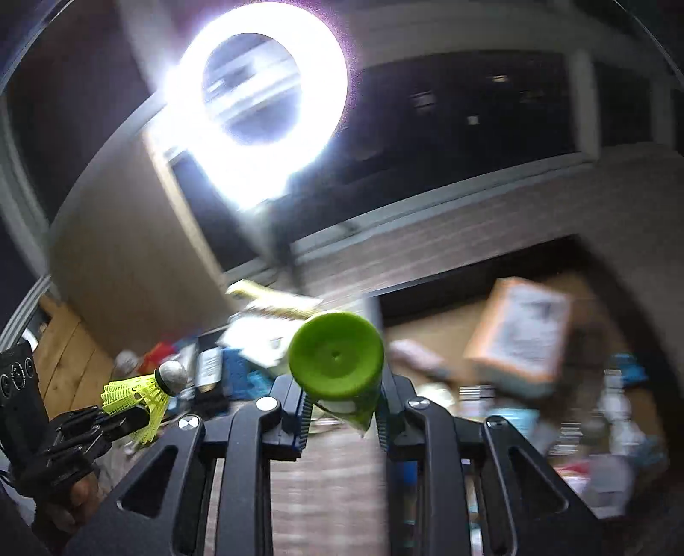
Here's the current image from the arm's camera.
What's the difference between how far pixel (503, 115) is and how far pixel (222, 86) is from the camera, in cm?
12.4 cm.
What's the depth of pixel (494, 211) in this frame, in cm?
43.3 cm.
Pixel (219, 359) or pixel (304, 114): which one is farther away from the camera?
Pixel (219, 359).
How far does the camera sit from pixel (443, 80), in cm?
36.7 cm.
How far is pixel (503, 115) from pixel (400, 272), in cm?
43.4 cm.
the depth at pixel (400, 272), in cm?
41.2 cm.
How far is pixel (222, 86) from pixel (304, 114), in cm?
16.9 cm.
